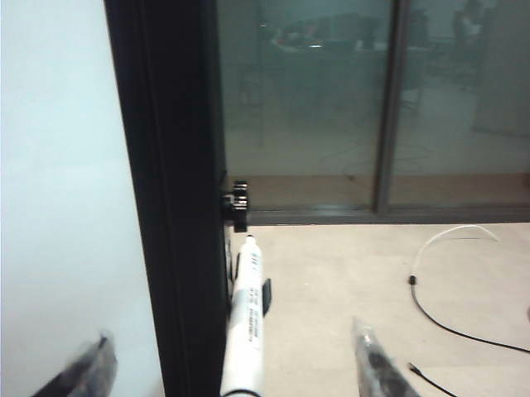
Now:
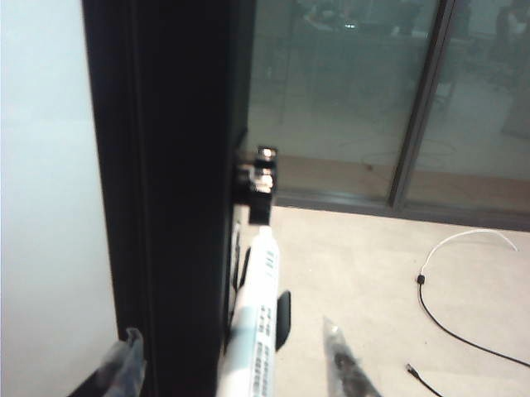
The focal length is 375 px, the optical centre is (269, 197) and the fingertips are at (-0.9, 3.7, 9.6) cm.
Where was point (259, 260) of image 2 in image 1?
[247, 260]
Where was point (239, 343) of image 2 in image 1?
[237, 310]
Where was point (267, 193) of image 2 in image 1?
[244, 210]
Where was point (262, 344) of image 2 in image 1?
[253, 310]
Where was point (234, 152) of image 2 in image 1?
[219, 187]
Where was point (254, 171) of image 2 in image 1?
[233, 198]
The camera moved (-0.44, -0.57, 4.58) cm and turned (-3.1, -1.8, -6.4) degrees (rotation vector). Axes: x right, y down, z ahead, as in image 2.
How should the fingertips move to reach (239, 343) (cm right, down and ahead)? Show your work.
Same point in image 1: (237, 310)
Lens distortion: small
With the camera's turn undone = (237, 310) rotated by (3.1, 1.8, 6.4) degrees = (238, 284)
Disparity in y = 284 - 343 = -59 px
Pixels from centre = 284 - 197 = 87 px
Depth = (focal length × move down - pixels from centre × move ahead) / disparity = (375 × (-0.57) - 87 × 4.58) / (-59) = (-213.75 - 398.46) / (-59) = -612.21 / (-59) = 10.4 cm
Right of the camera = (x - centre x) × depth / focal length = (239 - 269) × 10.4 / 375 = -0.8 cm
Down from the camera = (y - centre y) × depth / focal length = (343 - 197) × 10.4 / 375 = 4.0 cm
From the fingertips = (right, down, depth) - fingertips = (-0.8, 4.0, 10.4) - (-0.9, 3.7, 9.6) = (0.1, 0.3, 0.8) cm
Would the fingertips close on that exact spot? maybe
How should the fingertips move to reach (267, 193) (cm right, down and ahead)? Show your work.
Same point in image 1: (244, 210)
Lens distortion: small
With the camera's turn undone = (244, 210) rotated by (3.1, 1.8, 6.4) degrees = (256, 188)
Disparity in x = 256 - 267 = -11 px
Pixels from centre = 256 - 269 = -13 px
Depth = (focal length × move right - pixels from centre × move ahead) / disparity = (375 × (-0.44) - (-13) × 4.58) / (-11) = (-165 - (-59.54)) / (-11) = -105.46 / (-11) = 9.6 cm
Right of the camera = (x - centre x) × depth / focal length = (267 - 269) × 9.6 / 375 = -0.1 cm
Down from the camera = (y - centre y) × depth / focal length = (193 - 197) × 9.6 / 375 = -0.1 cm
From the fingertips = (right, down, depth) - fingertips = (-0.1, -0.1, 9.6) - (-0.9, 3.7, 9.6) = (0.8, -3.8, 0.0) cm
Would the fingertips close on that exact spot? no
